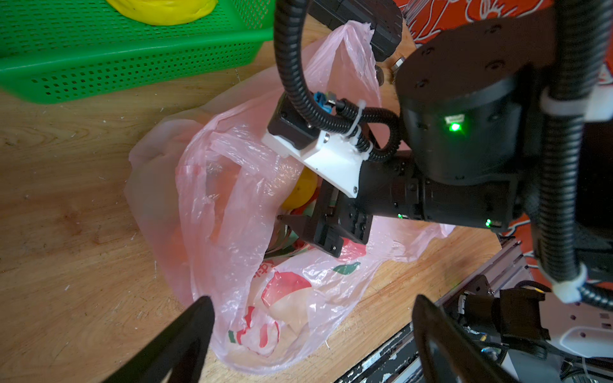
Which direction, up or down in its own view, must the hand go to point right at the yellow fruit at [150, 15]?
Up
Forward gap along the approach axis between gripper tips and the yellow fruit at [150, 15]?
31.4 centimeters
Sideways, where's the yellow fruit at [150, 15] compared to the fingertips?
22.5 centimeters left
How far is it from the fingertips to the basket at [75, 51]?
28.5 centimeters
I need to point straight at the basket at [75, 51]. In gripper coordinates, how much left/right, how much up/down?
21.0 centimeters left and 10.1 centimeters up
